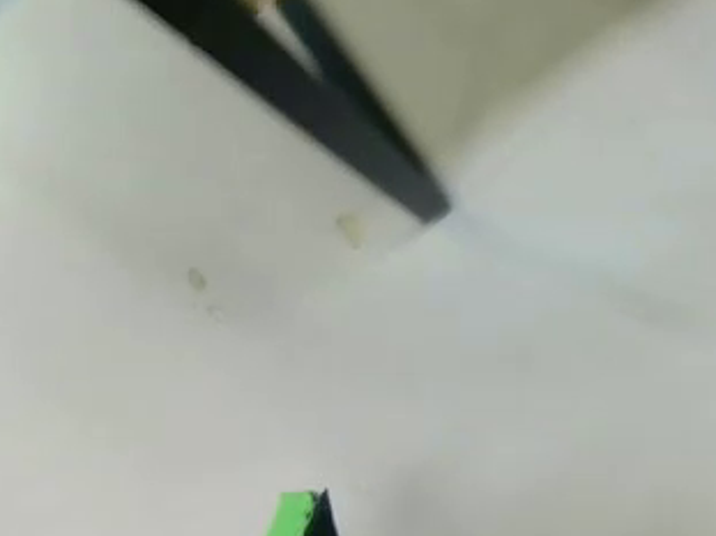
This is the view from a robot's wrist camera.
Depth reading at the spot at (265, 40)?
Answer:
Roughly 5.3 inches.
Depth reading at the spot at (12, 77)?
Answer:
Roughly 13.5 inches.
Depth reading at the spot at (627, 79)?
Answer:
Roughly 10.0 inches.
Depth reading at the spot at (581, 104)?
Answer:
Roughly 10.2 inches.
